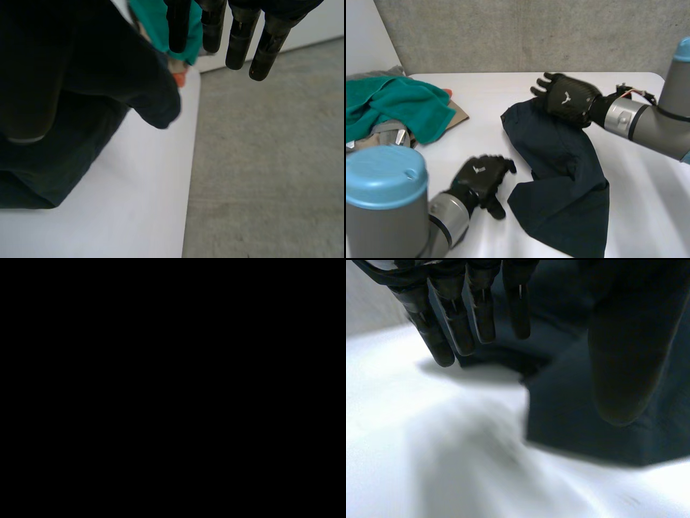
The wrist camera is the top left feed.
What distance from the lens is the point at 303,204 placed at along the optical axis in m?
0.504

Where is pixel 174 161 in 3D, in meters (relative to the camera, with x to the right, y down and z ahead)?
(0.012, 0.094, 0.584)

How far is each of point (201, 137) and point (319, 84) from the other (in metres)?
0.417

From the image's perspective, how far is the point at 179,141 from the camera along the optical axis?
63.9 centimetres

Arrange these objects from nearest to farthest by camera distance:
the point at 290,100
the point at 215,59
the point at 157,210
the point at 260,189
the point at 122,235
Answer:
1. the point at 122,235
2. the point at 157,210
3. the point at 260,189
4. the point at 290,100
5. the point at 215,59

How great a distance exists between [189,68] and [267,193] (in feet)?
1.699

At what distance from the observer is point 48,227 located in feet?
0.820

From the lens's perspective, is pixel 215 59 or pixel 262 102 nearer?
pixel 262 102

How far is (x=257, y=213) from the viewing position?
1.767ft

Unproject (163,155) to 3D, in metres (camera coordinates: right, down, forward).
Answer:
(-0.017, 0.070, 0.528)

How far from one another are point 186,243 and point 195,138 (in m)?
0.341

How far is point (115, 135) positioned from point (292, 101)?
588 mm

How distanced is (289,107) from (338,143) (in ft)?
0.568

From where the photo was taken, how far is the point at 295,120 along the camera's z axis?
25.18 inches

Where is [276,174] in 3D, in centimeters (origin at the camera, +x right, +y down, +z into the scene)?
(29.0, 12.7, 57.5)

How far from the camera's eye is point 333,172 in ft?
1.695

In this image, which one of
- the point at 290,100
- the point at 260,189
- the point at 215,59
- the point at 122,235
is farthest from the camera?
the point at 215,59

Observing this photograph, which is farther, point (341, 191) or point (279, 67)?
point (279, 67)

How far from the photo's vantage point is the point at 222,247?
52.7 centimetres

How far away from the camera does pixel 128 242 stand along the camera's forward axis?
14.54 inches

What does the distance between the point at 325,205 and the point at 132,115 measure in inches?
19.15

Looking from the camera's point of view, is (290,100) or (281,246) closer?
(281,246)

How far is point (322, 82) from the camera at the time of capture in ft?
2.209
